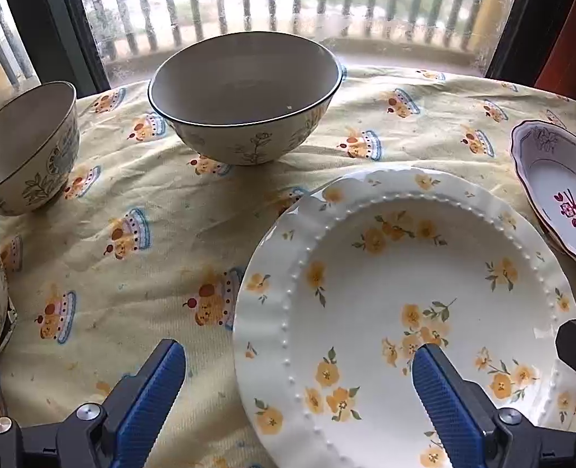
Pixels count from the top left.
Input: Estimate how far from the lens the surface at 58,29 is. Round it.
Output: Around 33 centimeters.
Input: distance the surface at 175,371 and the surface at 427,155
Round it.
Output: Straight line: 24 centimeters.
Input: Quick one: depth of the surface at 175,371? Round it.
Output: Around 10 centimeters.
